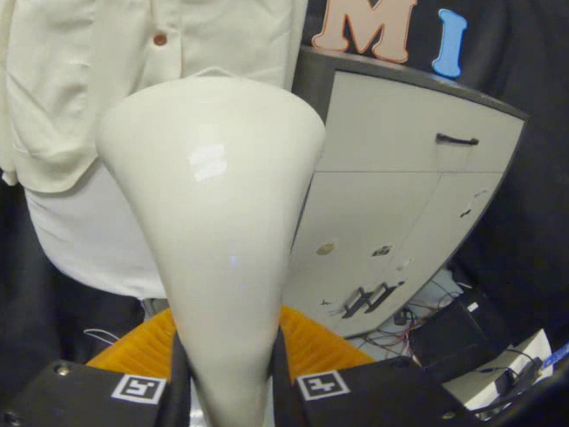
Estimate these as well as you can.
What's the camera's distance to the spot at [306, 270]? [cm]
around 50.9cm
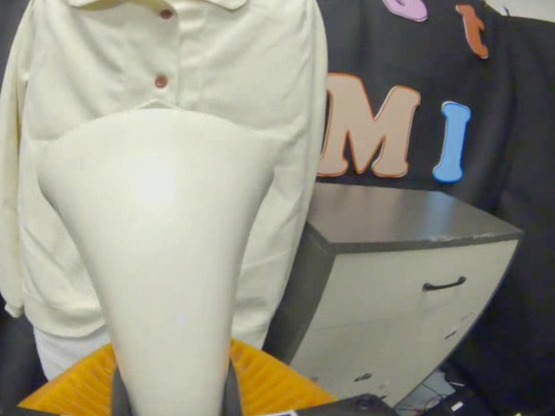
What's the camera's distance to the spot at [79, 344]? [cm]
around 32.3cm
